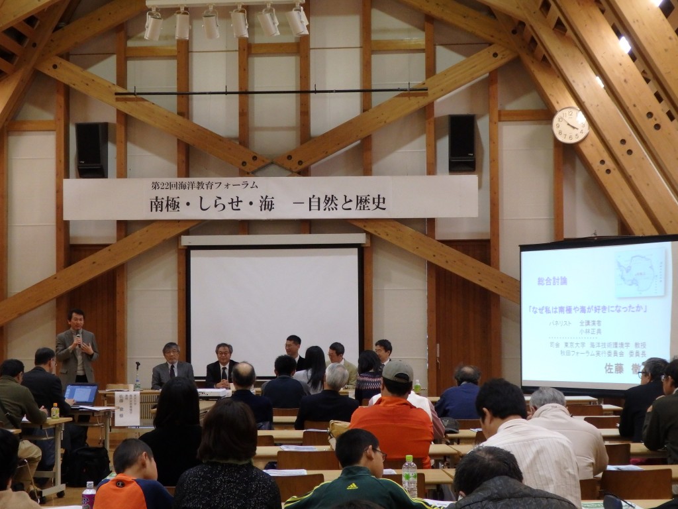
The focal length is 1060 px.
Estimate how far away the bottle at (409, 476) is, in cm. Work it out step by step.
Edge pixels: (410, 454), (410, 496)
Physical span ~ 18.6 cm
Span in pixels = 496 - 454 = 42 px
Depth = focal length * physical span / span in pixels = 1060 * 18.6 / 42 = 469.4 cm
